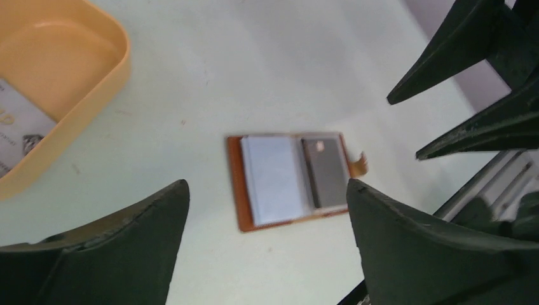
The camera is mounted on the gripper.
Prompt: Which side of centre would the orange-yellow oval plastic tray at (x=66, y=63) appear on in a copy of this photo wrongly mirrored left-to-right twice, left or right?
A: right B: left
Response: B

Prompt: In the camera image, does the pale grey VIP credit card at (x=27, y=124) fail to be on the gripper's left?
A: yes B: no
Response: B

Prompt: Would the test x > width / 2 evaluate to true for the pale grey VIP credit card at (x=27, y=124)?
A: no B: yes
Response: A

